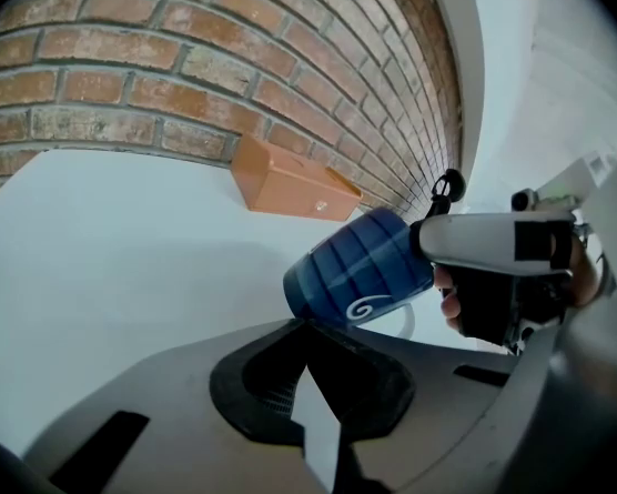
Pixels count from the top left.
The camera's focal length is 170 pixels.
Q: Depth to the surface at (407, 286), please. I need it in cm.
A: 8.7 cm.
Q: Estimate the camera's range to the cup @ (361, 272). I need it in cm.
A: 10.5 cm.
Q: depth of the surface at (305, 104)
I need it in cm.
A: 26.7 cm.
